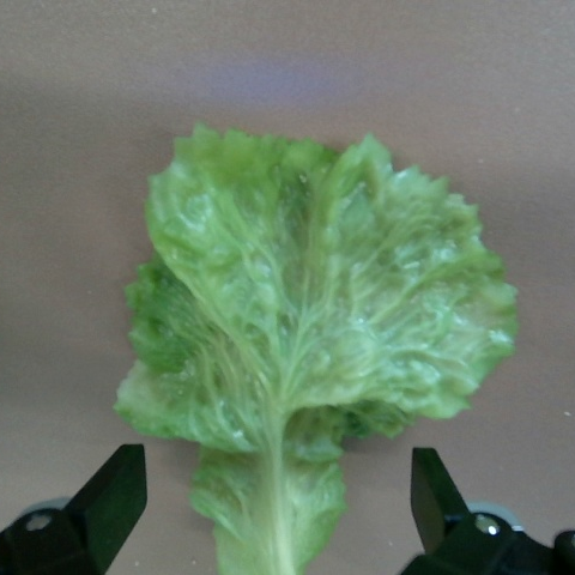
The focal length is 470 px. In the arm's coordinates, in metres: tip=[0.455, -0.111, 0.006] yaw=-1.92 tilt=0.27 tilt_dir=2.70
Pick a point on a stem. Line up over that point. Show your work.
Stem: at (282, 527)
Going straight down, the gripper lands at: (282, 458)
Error right in the picture ≈ 0.001 m
Error up in the picture ≈ -0.011 m
Picture right, in the arm's axes = (cos(yaw), sin(yaw)) = (cos(-1.92), sin(-1.92)) = (-0.342, -0.940)
Picture up, in the arm's axes = (-sin(yaw), cos(yaw)) = (0.940, -0.342)
Move = error right × picture right + error up × picture up = 0.001 × (-0.342, -0.940) + (-0.011) × (0.940, -0.342) = (-0.011, 0.003) m
New position = tip + move = (0.455, -0.111) + (-0.011, 0.003) = (0.444, -0.108) m
Distance to move = √((-0.011)² + 0.003²) = 0.011 m
Lined up already (within 0.02 m)? 0.011 < 0.02, so yes
